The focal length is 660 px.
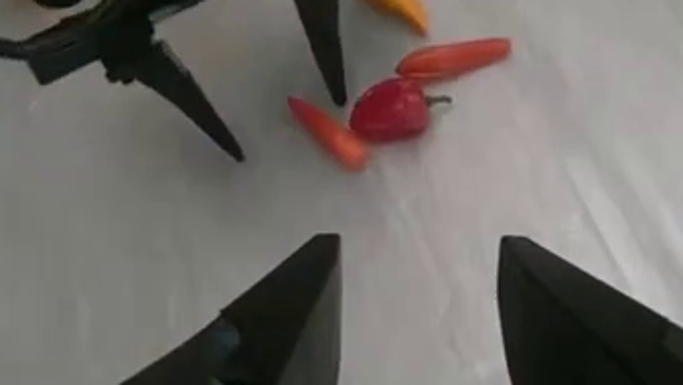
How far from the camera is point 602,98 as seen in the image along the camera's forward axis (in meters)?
0.307

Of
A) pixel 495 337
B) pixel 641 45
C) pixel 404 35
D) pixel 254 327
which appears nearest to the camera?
pixel 254 327

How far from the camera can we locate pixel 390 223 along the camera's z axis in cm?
31.5

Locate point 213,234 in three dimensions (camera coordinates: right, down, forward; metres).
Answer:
(-0.065, 0.021, 0.341)

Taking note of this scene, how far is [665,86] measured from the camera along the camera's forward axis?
0.300 meters

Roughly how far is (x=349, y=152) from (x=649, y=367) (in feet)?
0.865

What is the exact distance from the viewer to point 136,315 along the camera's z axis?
337 mm

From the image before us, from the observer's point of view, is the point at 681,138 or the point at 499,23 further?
the point at 499,23

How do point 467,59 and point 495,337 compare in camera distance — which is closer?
point 495,337

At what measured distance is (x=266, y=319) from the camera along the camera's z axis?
0.245 feet

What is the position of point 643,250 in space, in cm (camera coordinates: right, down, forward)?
(12.7, 2.4, 27.6)

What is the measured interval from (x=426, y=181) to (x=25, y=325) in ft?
0.730

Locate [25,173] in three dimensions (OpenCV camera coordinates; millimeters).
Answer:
(-188, -12, 395)

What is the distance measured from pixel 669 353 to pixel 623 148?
0.249 metres

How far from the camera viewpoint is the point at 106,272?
352mm

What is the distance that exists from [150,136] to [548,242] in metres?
0.225

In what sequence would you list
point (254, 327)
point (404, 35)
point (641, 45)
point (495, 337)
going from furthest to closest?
point (404, 35) → point (641, 45) → point (495, 337) → point (254, 327)

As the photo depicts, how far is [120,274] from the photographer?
13.72 inches

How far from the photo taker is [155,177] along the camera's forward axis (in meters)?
0.366

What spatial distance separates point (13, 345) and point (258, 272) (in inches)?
5.45

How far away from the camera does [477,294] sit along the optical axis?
0.290 metres

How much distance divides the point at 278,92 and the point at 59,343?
17.2cm
